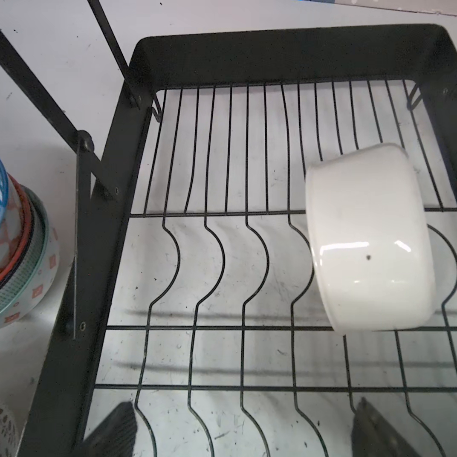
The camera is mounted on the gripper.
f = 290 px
is the white bowl at <371, 254> right of your jaws?
(a) No
(b) Yes

b

If the gripper picked up the dish rack at <212, 343>, would it bring it closer to the camera or farther from the camera to place it at the white bowl at <371, 254>?
(a) farther
(b) closer

b

The white bowl at <371, 254> doesn't move. Which way, right or left, does the dish rack at <212, 343> need to travel in the image to reach it?
(a) right
(b) left

a

To get the dish rack at <212, 343> to the white bowl at <371, 254>, which way does it have to go in the frame: down or up?
(a) up
(b) down

a

